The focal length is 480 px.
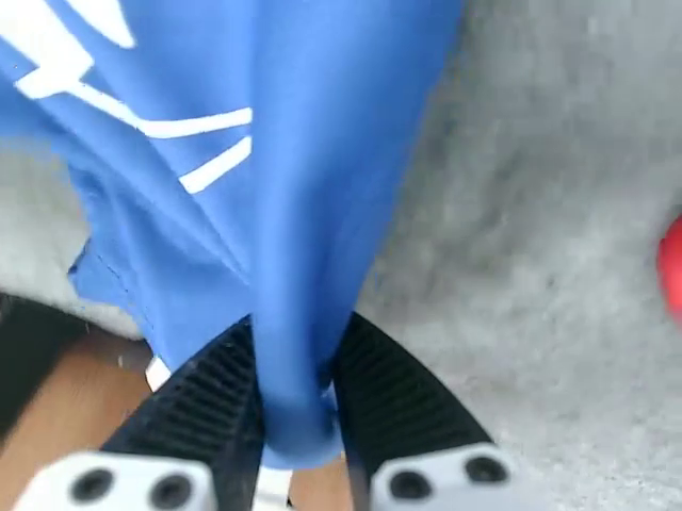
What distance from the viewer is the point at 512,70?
0.405 ft

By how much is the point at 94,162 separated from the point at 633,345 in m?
0.209

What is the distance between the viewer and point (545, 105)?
0.128 meters

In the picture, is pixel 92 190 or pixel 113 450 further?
pixel 92 190

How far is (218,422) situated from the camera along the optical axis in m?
0.090

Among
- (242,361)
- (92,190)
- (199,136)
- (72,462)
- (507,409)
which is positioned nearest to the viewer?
(72,462)

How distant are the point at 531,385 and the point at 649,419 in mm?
61

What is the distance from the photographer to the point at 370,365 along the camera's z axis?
10.8 cm

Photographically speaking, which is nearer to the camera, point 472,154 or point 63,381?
point 472,154

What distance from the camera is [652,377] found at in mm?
205

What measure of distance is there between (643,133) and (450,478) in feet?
0.353

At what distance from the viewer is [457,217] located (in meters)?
0.160

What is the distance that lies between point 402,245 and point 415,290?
0.083ft

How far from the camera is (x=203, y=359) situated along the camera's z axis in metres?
0.106

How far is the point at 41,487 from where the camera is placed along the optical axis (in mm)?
71

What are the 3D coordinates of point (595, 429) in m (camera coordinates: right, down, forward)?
(0.130, 0.090, 0.243)

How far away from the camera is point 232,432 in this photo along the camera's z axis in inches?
3.48

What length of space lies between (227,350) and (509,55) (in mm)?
99

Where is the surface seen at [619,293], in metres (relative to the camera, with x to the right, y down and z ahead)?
(0.101, 0.016, 0.173)

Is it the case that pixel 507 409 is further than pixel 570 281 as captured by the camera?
Yes

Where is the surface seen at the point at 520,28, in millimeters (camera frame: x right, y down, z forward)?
(44, -53, 116)

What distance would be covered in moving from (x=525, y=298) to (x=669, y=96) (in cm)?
8.6

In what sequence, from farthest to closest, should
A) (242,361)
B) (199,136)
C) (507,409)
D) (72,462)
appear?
(507,409) → (199,136) → (242,361) → (72,462)
